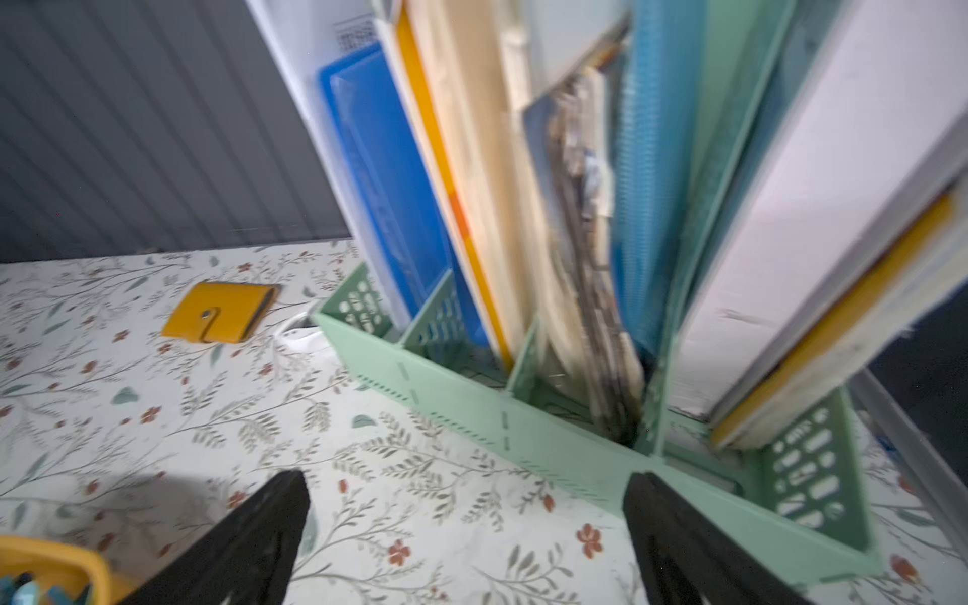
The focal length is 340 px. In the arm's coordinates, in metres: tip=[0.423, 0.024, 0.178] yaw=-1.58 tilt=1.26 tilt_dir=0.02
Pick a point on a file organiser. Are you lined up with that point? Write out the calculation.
File organiser: pixel (472, 414)
Spot straight below the gripper: (500, 591)
Offset right in the picture ≈ -0.013 m
Offset up in the picture ≈ 0.085 m
Picture right, in the arm's axes = (cos(yaw), sin(yaw)) = (cos(-1.58), sin(-1.58)) = (-0.009, -1.000)
Picture up, in the arm's axes = (-sin(yaw), cos(yaw)) = (1.000, -0.009)
Move = offset right × picture right + offset up × picture up = -0.013 × (-0.009, -1.000) + 0.085 × (1.000, -0.009) = (0.085, 0.012) m
New position = tip + move = (0.423, 0.024) + (0.085, 0.012) = (0.508, 0.036) m
Distance to move = √(0.085² + 0.012²) = 0.086 m
Lined up (within 0.02 m)? 0.086 ≥ 0.02, so no
